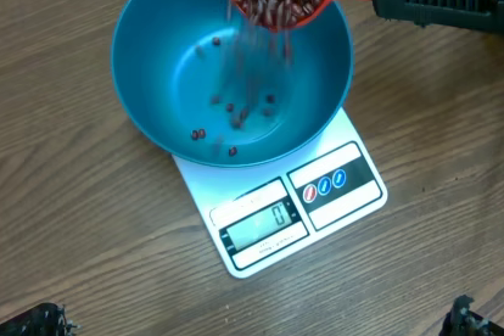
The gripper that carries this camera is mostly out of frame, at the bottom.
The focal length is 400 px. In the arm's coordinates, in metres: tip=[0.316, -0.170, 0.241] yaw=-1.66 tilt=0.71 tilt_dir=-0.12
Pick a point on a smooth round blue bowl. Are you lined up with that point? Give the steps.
Smooth round blue bowl: at (173, 70)
Where the gripper would land, going straight down: (249, 299)
Error right in the image ≈ -0.068 m
Error up in the image ≈ 0.186 m
Image right, in the arm's axes = (cos(yaw), sin(yaw)) = (cos(-1.66), sin(-1.66)) = (-0.089, -0.996)
Image up, in the arm's axes = (-sin(yaw), cos(yaw)) = (0.996, -0.089)
Move = error right * image right + error up * image up = -0.068 * (-0.089, -0.996) + 0.186 * (0.996, -0.089) = (0.191, 0.051) m
New position = tip + move = (0.316, -0.170) + (0.191, 0.051) = (0.507, -0.119) m
Distance to move = sqrt(0.191^2 + 0.051^2) = 0.198 m
Lined up (within 0.02 m)? 0.198 >= 0.02, so no
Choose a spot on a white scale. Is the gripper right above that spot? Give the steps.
White scale: at (275, 205)
Where the gripper would land, going straight down: (249, 299)
Error right in the image ≈ 0.020 m
Error up in the image ≈ 0.077 m
Image right, in the arm's axes = (cos(yaw), sin(yaw)) = (cos(-1.66), sin(-1.66)) = (-0.089, -0.996)
Image up, in the arm's axes = (-sin(yaw), cos(yaw)) = (0.996, -0.089)
Move = error right * image right + error up * image up = 0.020 * (-0.089, -0.996) + 0.077 * (0.996, -0.089) = (0.075, -0.027) m
New position = tip + move = (0.316, -0.170) + (0.075, -0.027) = (0.391, -0.197) m
Distance to move = sqrt(0.075^2 + (-0.027)^2) = 0.080 m
Lined up (within 0.02 m)? 0.080 >= 0.02, so no
